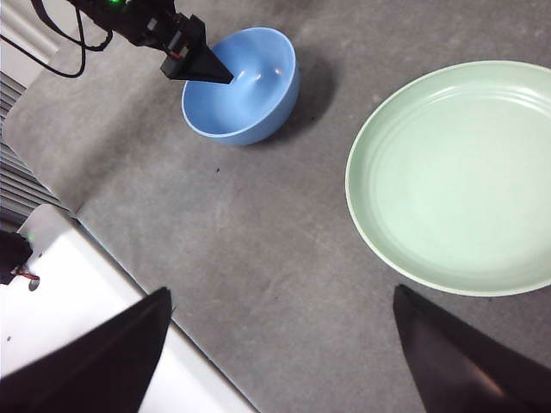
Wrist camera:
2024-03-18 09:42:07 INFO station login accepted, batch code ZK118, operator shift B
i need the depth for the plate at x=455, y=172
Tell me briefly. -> Measured from the camera, the plate at x=455, y=172 is 32.9 centimetres away.
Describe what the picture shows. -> A blue bowl, with a black robotic gripper reaching into it, and a pale green plate sit on a grey surface, with two dark gripper fingers at the bottom edge.
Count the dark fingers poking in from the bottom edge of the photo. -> Two
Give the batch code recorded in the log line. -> The batch code is ZK118.
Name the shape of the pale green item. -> Round
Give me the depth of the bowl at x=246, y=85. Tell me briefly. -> In this image, the depth of the bowl at x=246, y=85 is roughly 45.9 centimetres.
